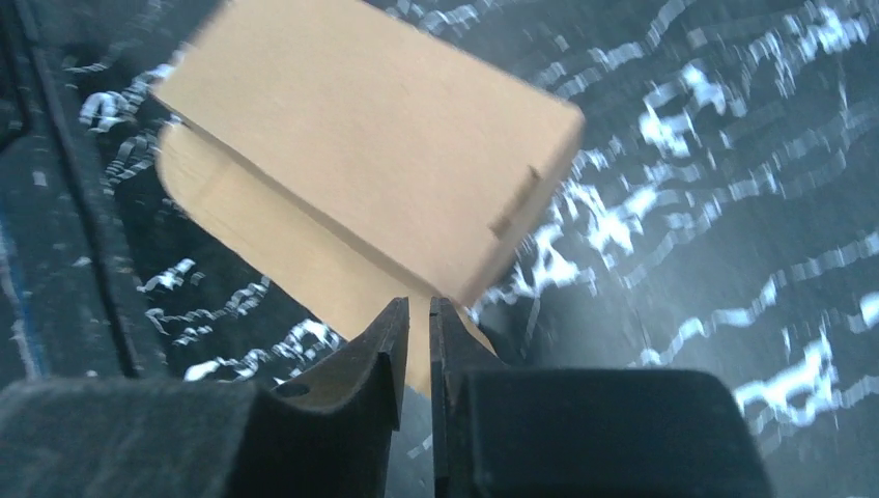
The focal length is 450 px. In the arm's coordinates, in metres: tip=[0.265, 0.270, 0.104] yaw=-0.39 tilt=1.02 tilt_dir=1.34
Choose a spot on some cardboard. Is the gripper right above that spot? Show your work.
Cardboard: pixel (410, 144)
Spot straight below the gripper: (467, 308)
Offset right in the image ~ -0.012 m
Offset up in the image ~ 0.070 m
Image right, in the arm's axes = (cos(yaw), sin(yaw)) = (cos(-0.39), sin(-0.39)) = (0.925, -0.380)
Image up, in the arm's axes = (-sin(yaw), cos(yaw)) = (0.380, 0.925)
Move = offset right * image right + offset up * image up = -0.012 * (0.925, -0.380) + 0.070 * (0.380, 0.925) = (0.016, 0.069) m
Goal = tip + move = (0.265, 0.270) + (0.016, 0.069) = (0.281, 0.339) m
Distance to move = sqrt(0.016**2 + 0.069**2) = 0.071 m
Lined up (within 0.02 m)? 0.071 >= 0.02, so no
